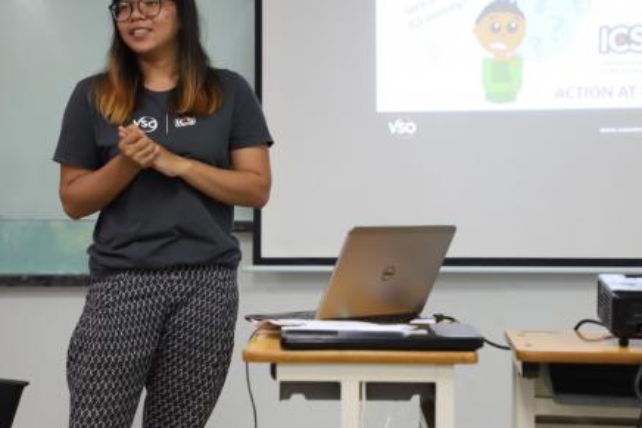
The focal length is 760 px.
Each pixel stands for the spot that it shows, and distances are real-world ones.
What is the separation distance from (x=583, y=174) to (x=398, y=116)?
0.71m

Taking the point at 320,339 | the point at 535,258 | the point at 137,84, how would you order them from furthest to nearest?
the point at 535,258 → the point at 137,84 → the point at 320,339

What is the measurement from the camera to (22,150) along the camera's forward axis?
2911mm

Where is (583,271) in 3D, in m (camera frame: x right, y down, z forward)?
(0.95, 0.21, 2.73)

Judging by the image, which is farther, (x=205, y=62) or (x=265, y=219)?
(x=265, y=219)

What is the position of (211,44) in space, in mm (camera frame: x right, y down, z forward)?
(-421, -650, 2905)

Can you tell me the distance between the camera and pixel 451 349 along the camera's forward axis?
4.41 feet

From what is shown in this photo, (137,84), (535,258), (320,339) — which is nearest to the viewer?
(320,339)

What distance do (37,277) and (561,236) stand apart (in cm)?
195

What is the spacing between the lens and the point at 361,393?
1.38 metres

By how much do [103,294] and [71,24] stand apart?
1.70 metres

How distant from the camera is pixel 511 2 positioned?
2.74 metres

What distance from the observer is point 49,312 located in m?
2.92

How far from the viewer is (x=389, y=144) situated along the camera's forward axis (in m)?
2.80

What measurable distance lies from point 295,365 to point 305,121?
5.17 ft

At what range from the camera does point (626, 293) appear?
1.49 m

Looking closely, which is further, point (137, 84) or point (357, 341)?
point (137, 84)

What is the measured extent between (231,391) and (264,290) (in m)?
0.41

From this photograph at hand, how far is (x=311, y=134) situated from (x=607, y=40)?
1.12 meters

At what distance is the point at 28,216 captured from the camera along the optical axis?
2.90 metres

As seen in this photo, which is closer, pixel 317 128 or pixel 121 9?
pixel 121 9

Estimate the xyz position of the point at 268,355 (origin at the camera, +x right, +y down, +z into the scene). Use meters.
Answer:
(-0.09, 0.25, 1.33)

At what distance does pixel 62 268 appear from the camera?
114 inches
